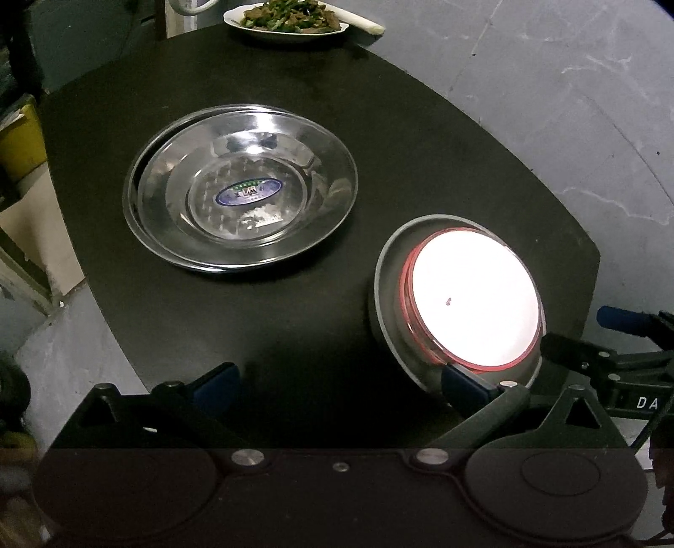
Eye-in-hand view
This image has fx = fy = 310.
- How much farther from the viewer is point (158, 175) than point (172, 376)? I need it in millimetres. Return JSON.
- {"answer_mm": 28}
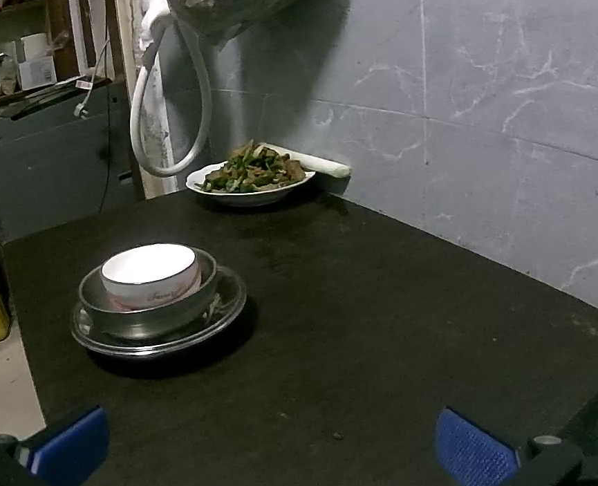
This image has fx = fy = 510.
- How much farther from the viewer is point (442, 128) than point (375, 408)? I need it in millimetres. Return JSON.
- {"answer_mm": 217}
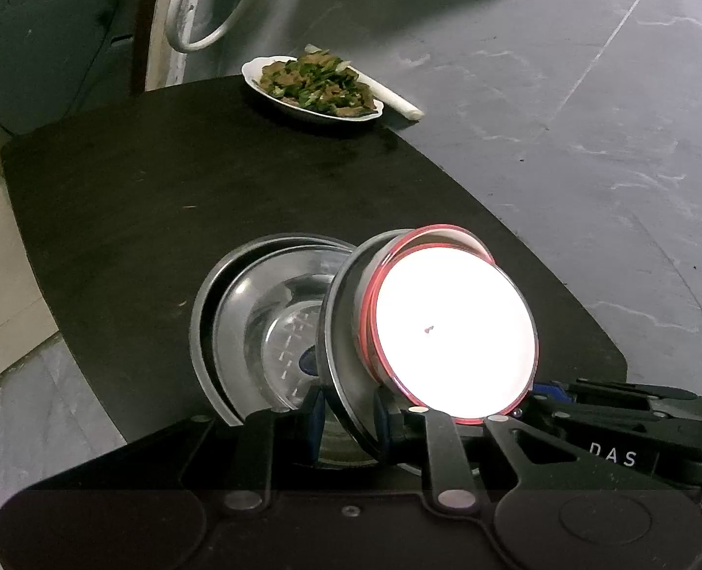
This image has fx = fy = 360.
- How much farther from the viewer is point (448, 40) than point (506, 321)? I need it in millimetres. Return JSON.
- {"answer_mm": 227}
